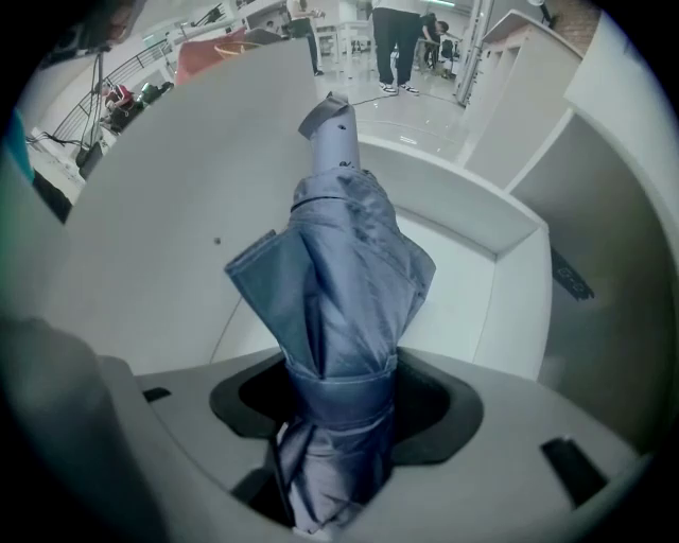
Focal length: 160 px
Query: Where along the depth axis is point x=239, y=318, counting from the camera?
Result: ~20.0in
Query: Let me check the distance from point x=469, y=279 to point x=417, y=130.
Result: ~40.5in
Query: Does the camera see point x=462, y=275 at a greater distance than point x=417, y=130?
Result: no
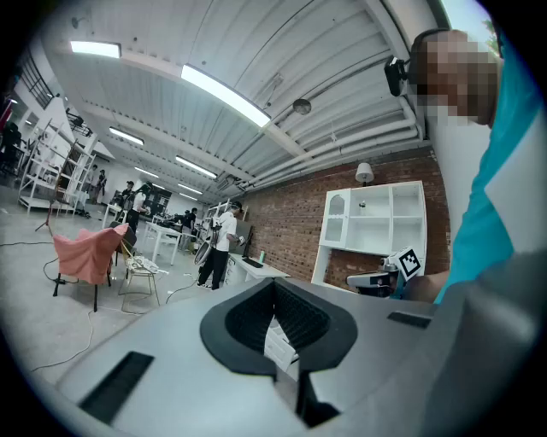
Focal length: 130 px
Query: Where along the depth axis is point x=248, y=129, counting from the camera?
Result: ~81.6in
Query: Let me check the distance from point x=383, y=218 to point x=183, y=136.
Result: ~158.9in
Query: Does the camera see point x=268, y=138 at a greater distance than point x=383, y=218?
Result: yes
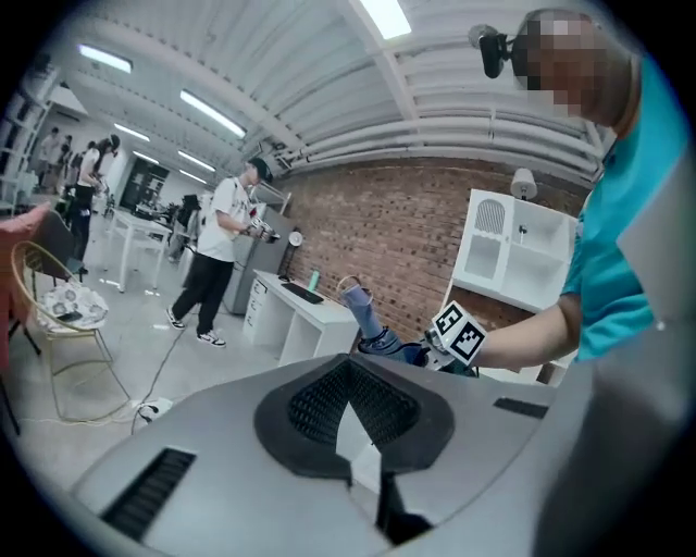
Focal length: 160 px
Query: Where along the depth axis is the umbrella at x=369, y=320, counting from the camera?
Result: ~10.2in
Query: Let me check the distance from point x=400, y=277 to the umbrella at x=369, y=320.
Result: ~49.3in
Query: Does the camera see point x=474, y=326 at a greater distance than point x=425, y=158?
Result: no
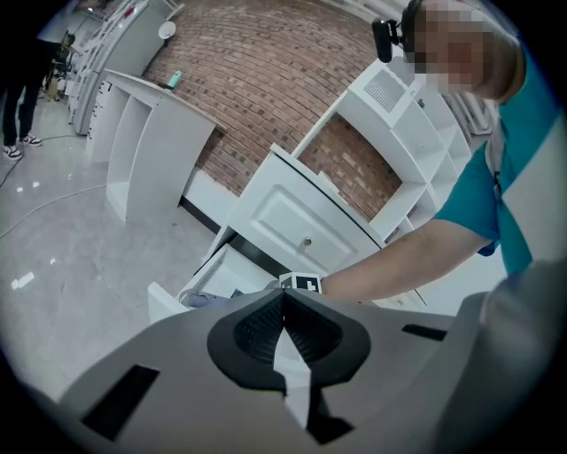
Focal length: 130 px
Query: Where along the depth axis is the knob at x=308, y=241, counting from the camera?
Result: ~12.7in
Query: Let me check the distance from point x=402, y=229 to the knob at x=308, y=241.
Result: ~39.7in
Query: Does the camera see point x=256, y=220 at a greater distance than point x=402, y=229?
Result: no
